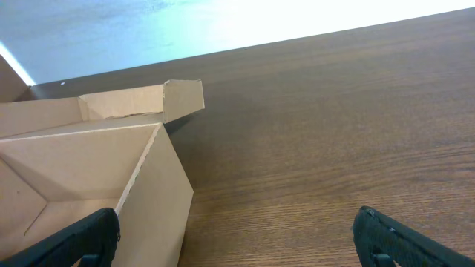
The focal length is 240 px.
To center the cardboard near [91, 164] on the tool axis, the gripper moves 15.4 centimetres to the left and 6.6 centimetres down.
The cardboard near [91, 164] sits 21.8 centimetres from the gripper's fingertips.
